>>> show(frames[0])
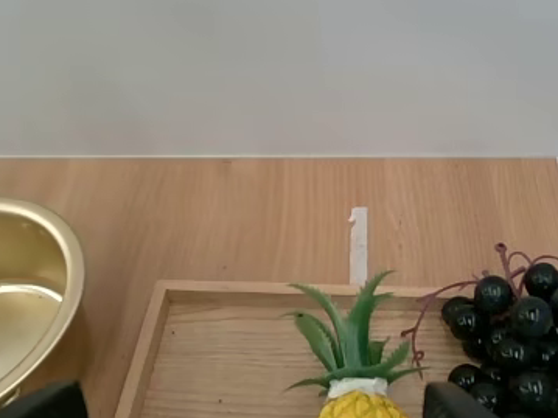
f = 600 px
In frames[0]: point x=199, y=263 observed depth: 432 millimeters.
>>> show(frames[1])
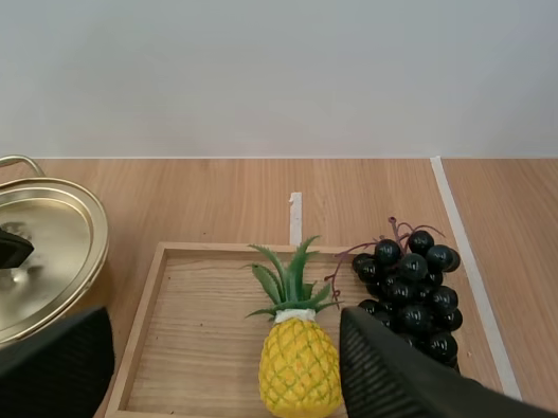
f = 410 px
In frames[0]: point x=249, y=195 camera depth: 475 millimeters.
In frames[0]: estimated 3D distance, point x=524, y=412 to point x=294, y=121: 280 millimeters.
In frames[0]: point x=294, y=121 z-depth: 477 millimeters.
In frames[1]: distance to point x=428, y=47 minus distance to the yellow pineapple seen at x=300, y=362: 127 millimeters.
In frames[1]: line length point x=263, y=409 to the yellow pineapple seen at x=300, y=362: 65 millimeters.
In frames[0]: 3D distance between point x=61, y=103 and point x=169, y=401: 261 millimeters.
